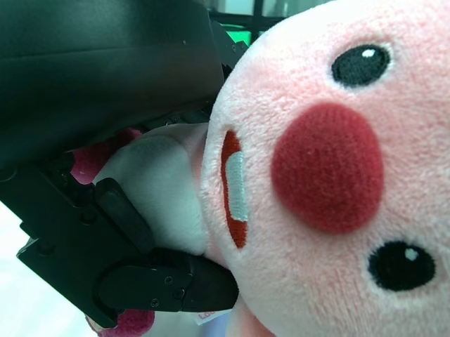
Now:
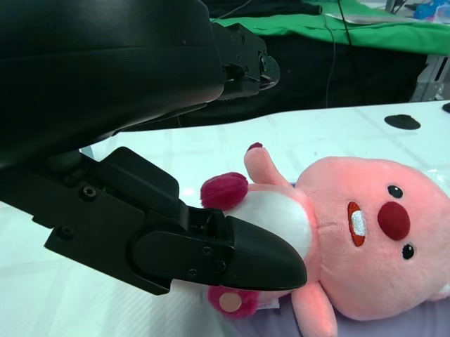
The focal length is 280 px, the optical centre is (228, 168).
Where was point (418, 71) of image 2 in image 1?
out of view
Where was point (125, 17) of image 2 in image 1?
on the gripper
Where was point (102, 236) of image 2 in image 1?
on the gripper
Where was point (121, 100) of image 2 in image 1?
on the gripper
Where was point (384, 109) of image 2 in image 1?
out of view
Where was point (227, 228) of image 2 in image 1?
on the gripper
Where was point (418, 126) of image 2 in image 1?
out of view
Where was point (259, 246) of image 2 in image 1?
on the gripper
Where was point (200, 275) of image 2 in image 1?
on the gripper
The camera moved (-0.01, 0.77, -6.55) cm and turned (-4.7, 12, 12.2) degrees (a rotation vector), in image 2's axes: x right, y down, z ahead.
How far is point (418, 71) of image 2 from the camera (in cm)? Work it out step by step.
Match in image 1: out of view, so can't triangulate
Depth: about 78.9 cm
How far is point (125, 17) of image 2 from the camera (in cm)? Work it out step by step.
Match in image 1: it moves with the camera, so can't triangulate
Depth: about 5.9 cm
